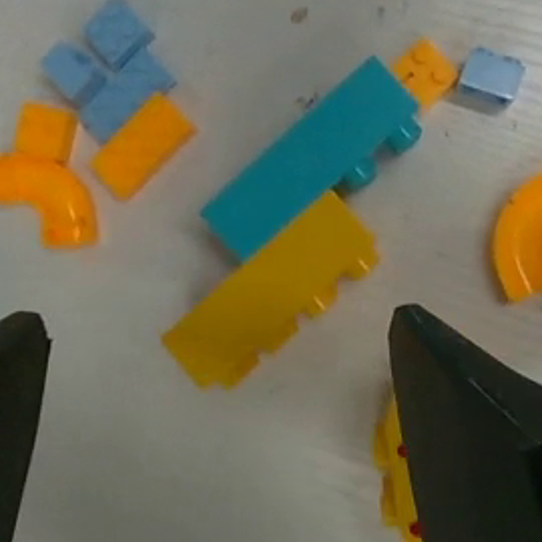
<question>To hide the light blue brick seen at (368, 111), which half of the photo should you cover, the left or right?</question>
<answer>Right</answer>
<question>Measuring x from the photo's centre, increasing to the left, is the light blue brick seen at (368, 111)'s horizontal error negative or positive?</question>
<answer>Negative</answer>
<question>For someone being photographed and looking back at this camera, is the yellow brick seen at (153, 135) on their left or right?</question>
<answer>Right</answer>
